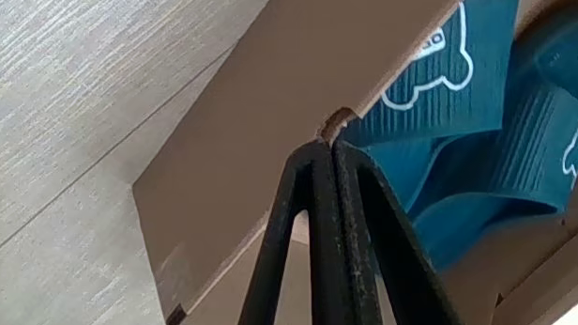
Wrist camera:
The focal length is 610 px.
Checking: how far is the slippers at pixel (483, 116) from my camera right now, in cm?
35.4
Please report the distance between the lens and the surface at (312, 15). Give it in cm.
30.8
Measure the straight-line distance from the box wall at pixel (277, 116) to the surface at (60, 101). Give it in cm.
13.3
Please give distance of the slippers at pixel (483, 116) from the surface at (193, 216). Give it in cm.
17.3
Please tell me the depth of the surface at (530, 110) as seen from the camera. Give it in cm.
38.1
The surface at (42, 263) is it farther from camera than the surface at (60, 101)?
yes
